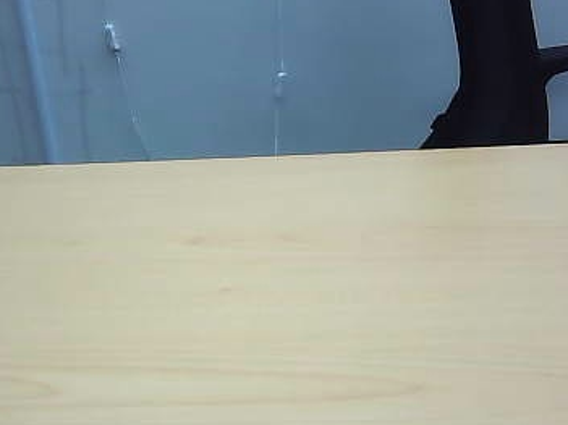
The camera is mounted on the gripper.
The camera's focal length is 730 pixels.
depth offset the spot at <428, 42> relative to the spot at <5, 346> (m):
1.5
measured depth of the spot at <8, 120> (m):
2.0
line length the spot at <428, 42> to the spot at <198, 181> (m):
1.4
